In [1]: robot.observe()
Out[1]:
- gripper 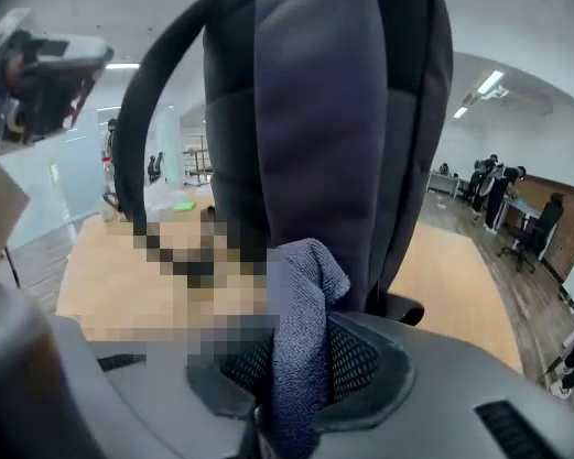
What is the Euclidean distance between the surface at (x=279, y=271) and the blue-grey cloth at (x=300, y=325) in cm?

3.4

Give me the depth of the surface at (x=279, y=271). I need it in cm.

10.0

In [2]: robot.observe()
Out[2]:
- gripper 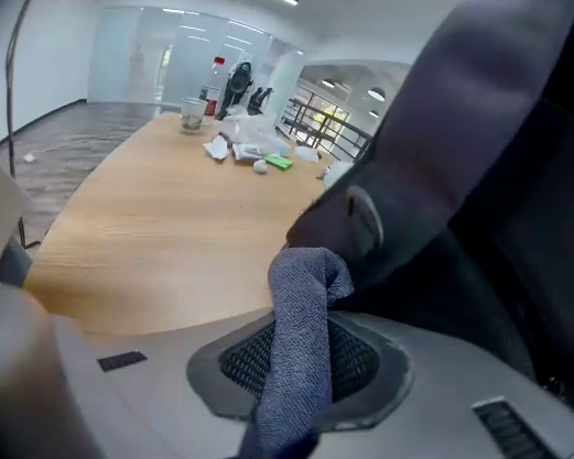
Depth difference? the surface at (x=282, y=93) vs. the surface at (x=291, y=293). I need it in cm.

371.8

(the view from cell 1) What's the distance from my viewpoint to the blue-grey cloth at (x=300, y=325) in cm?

8.8

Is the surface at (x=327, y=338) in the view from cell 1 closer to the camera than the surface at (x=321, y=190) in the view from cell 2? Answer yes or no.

Yes

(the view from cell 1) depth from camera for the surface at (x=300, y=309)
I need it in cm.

9.0

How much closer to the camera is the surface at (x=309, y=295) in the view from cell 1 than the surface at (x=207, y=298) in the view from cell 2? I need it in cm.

5.8

